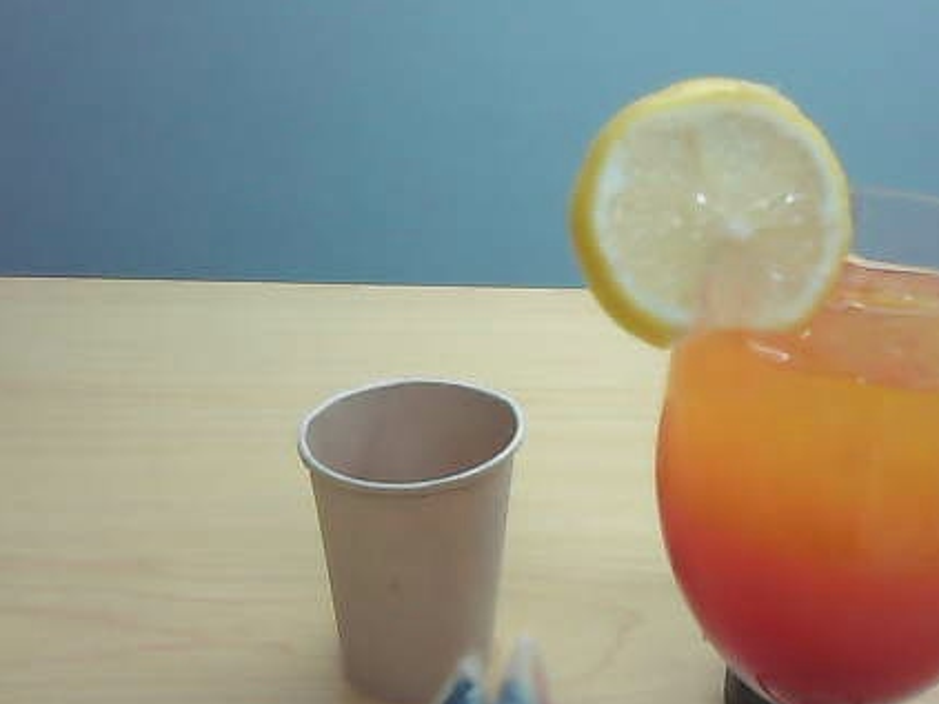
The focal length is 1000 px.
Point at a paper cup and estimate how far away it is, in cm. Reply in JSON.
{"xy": [411, 529], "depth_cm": 31.3}
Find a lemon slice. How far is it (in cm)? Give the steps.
Position in the image: (713, 209)
Opposite edges: (574, 231), (850, 185)
Span in pixels = sqrt((850 - 574)^2 + (231 - 185)^2) = 280 px
Physical span ≈ 5.3 cm
Distance from the camera = focal length * physical span / span in pixels = 1000 * 5.3 / 280 = 18.9 cm
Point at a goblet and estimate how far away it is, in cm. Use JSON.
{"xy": [864, 496], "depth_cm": 17.2}
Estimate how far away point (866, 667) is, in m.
0.187
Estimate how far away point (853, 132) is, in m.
0.712
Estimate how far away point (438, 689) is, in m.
0.352
